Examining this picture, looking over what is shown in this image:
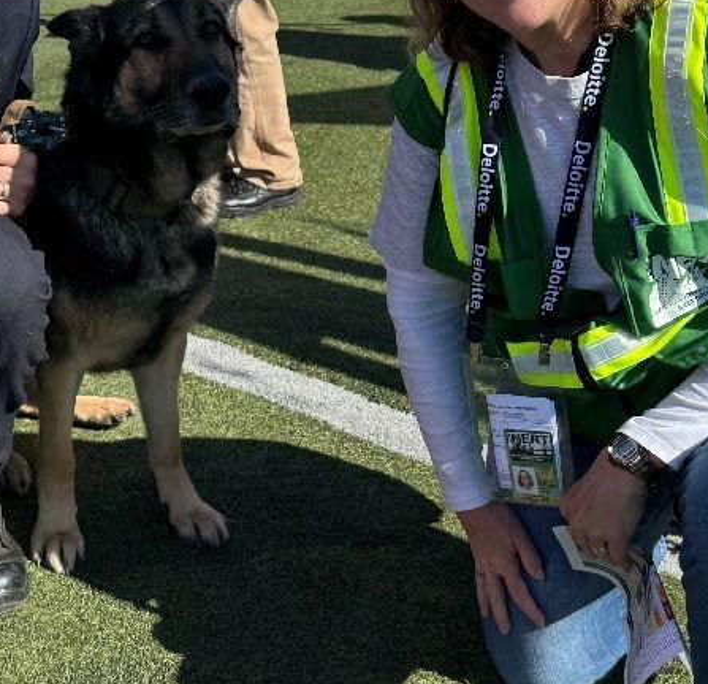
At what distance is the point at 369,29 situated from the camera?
8123 mm

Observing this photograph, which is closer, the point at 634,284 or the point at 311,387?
the point at 634,284

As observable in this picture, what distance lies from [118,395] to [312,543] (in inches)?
43.2

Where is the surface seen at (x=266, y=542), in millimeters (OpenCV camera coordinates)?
(-201, 458, 3135)

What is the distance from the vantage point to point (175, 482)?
3199mm

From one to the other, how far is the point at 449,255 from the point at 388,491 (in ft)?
3.68

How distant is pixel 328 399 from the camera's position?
3780 millimetres

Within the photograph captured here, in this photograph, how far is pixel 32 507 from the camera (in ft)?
11.0

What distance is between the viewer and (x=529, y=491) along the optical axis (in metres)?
2.43

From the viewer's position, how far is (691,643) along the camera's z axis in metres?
2.11

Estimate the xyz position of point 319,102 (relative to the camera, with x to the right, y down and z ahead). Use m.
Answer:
(-0.17, -1.17, 6.66)

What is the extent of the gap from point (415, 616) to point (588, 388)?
765 millimetres

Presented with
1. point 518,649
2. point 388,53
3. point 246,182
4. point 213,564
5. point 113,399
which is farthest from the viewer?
point 388,53

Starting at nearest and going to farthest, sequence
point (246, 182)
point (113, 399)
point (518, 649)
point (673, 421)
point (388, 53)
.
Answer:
point (673, 421) < point (518, 649) < point (113, 399) < point (246, 182) < point (388, 53)

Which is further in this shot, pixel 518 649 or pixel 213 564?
pixel 213 564

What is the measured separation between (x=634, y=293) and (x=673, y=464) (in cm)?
27

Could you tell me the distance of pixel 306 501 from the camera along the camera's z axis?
3301mm

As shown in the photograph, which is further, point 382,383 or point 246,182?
point 246,182

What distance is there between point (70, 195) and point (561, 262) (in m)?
1.29

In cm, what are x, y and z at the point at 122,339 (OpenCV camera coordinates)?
(-52, -1, 305)

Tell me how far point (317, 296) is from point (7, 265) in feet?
5.81

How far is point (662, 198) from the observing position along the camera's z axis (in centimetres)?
212

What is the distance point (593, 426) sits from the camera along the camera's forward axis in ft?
8.12
